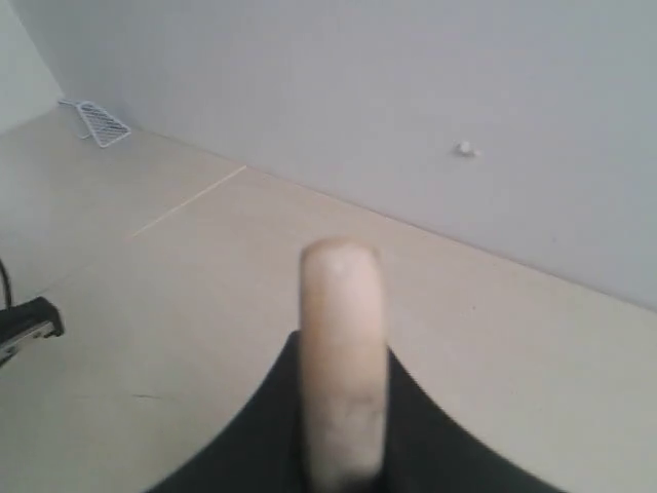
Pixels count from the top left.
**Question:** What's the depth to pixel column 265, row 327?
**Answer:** Somewhere near 559 mm.

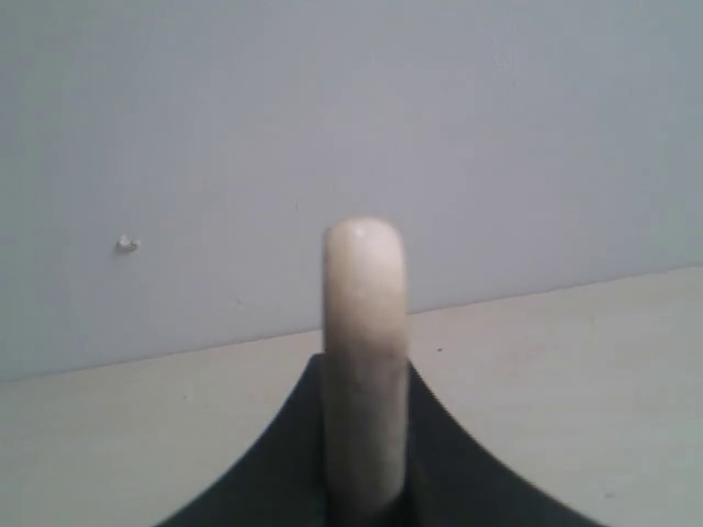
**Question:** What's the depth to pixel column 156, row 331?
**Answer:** Somewhere near 548 mm.

